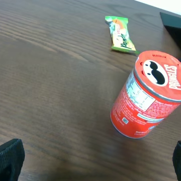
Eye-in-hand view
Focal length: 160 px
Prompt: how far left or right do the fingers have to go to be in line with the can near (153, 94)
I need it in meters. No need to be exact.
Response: 0.06 right

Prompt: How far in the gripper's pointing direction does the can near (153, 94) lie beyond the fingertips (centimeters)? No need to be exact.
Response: 7

